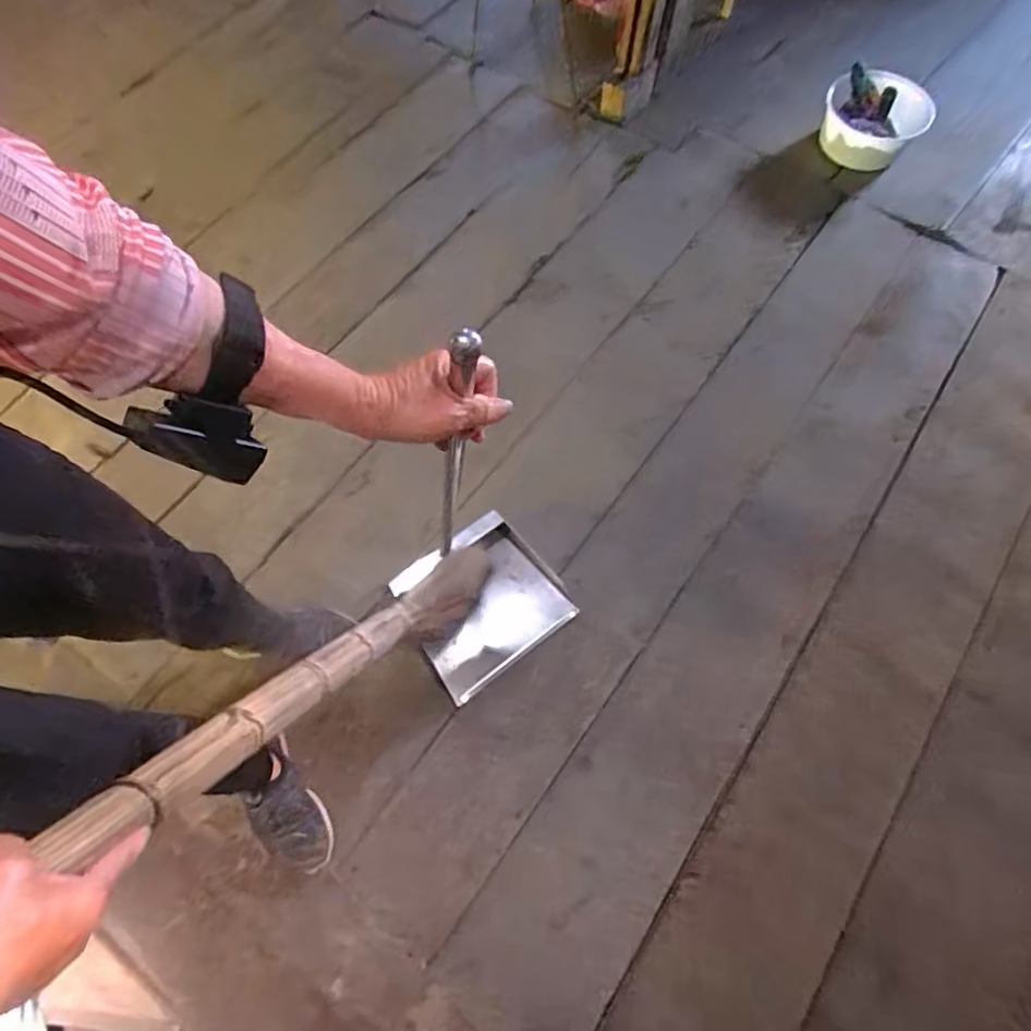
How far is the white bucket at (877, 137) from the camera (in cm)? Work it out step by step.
Opposite edges: (821, 119), (934, 119)
Real span: about 26.6 cm
Apparent span = 934 - 821 = 113 px
Focal length: about 640 px
Distance = focal length * real span / apparent span = 640 * 26.6 / 113 = 150.7 cm
